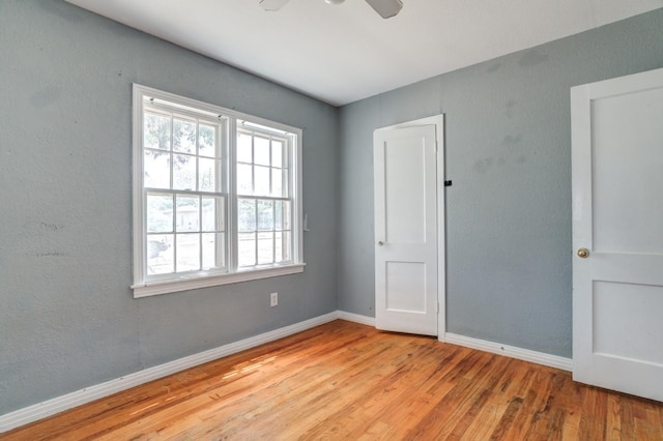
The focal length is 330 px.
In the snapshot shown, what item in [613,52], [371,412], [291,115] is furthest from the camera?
[291,115]

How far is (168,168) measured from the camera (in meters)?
2.66

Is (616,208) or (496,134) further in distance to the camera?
(496,134)

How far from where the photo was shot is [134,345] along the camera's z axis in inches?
95.1

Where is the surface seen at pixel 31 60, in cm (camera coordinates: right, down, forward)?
(-186, -99, 203)

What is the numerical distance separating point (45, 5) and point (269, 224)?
2.29 metres

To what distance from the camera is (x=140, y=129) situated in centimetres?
246

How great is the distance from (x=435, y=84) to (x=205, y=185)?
2465mm

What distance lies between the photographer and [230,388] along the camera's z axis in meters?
2.37

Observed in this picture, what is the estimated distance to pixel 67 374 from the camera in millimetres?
2135

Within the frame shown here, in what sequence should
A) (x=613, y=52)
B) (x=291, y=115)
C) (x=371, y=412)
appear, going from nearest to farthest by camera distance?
(x=371, y=412) → (x=613, y=52) → (x=291, y=115)

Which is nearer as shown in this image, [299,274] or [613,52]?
[613,52]

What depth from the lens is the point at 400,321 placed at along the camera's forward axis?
3.52m

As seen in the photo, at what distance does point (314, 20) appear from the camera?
237cm

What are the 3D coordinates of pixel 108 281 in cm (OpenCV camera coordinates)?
(-158, 43, 231)

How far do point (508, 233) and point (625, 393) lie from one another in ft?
4.38

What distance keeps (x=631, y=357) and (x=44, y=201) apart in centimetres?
399

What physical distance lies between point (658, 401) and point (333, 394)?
6.94 feet

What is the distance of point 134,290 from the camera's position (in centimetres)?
241

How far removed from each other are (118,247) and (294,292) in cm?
178

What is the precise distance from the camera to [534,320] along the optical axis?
9.09ft

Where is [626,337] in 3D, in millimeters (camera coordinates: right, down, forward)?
(2010, 802, 2230)
